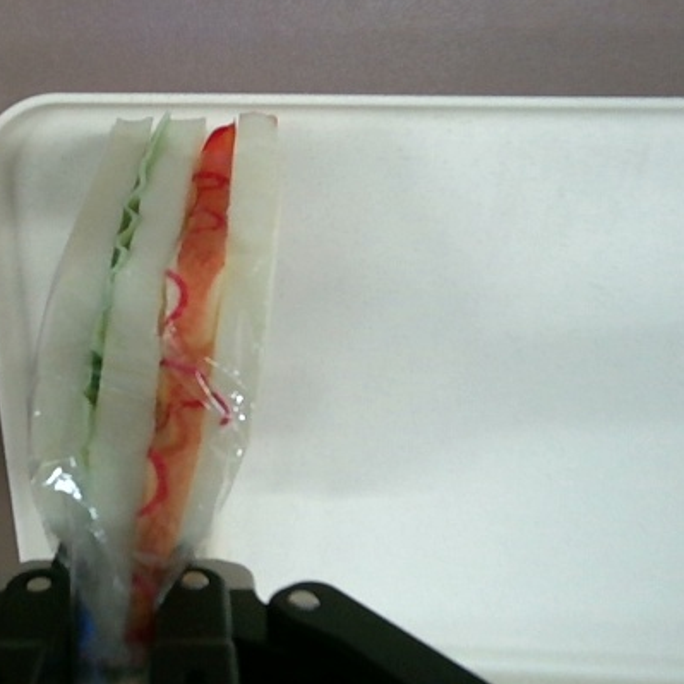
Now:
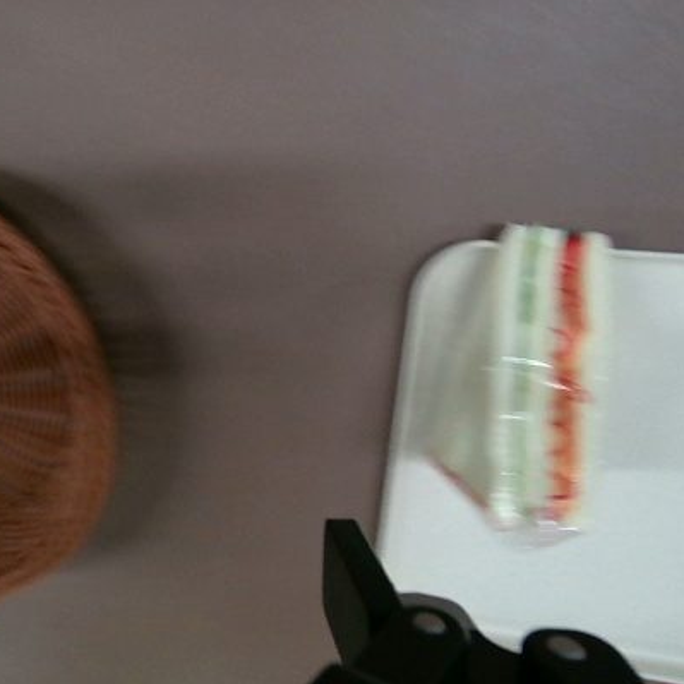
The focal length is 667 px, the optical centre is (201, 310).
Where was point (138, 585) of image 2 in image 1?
out of view
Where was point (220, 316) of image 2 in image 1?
out of view
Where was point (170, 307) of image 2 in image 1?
out of view
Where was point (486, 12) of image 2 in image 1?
out of view
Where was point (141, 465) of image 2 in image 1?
out of view
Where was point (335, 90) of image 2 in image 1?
out of view
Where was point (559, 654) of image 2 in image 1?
on the gripper
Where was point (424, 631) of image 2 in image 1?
on the gripper
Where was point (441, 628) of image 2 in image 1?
on the gripper
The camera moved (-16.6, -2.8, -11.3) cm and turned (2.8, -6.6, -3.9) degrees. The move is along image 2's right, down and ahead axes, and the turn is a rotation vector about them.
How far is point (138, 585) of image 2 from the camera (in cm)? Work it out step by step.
In image 1: out of view, so can't triangulate
Depth ≈ 47.3 cm
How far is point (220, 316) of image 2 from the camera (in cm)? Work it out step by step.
In image 1: out of view, so can't triangulate
Depth ≈ 39.8 cm
